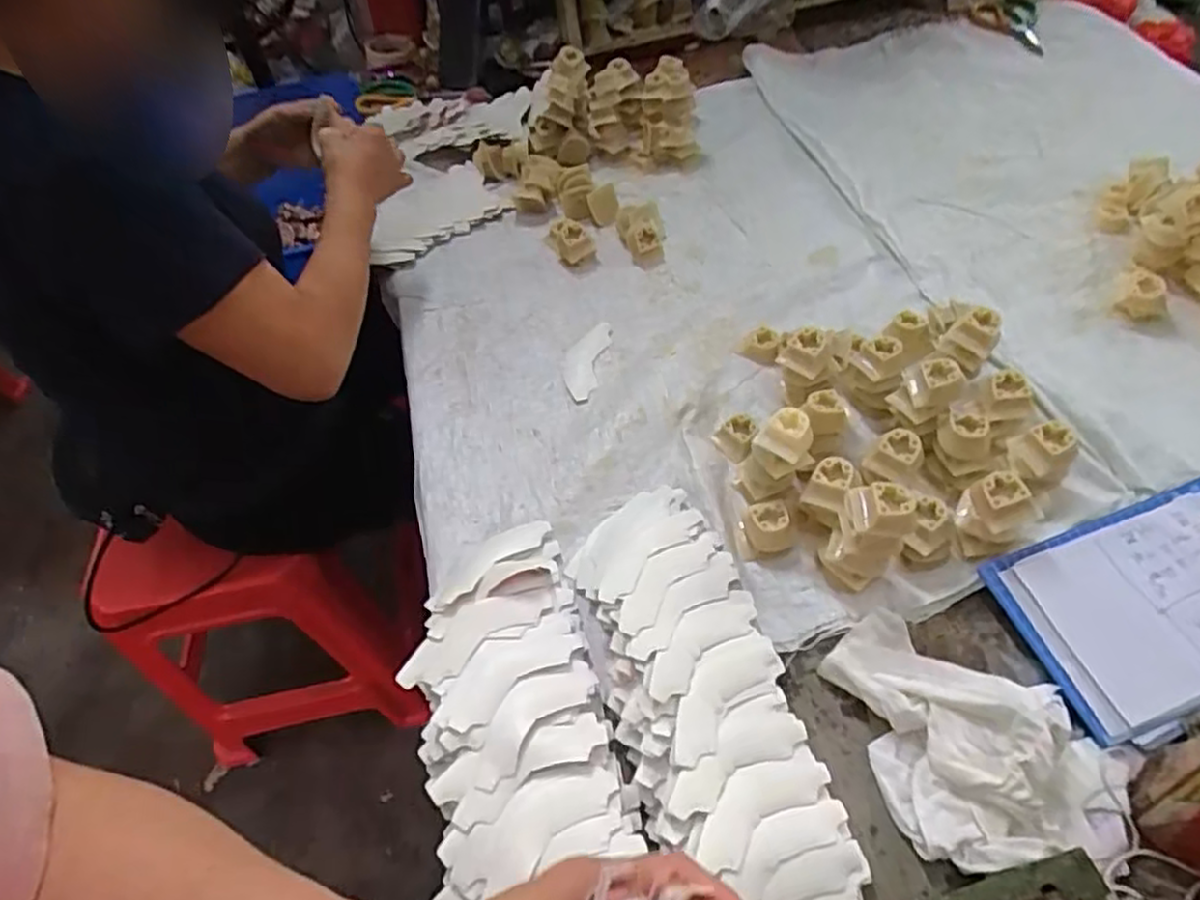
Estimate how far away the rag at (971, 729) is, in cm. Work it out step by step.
Edge pixels: (868, 614), (1100, 866)
Actual span ≈ 24.4 cm
Span in the image = sqrt((1100 - 868)^2 + (866 - 614)^2) = 343 px
Focal length ≈ 710 px
Distance from the camera = focal length * actual span / span in the image = 710 * 24.4 / 343 = 50.5 cm
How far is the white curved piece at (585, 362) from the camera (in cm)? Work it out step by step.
Edge pixels: (602, 322), (575, 402)
Actual span ≈ 9.5 cm
Span in the image = sqrt((602 - 575)^2 + (402 - 322)^2) = 84 px
Distance from the camera = focal length * actual span / span in the image = 710 * 9.5 / 84 = 80.3 cm
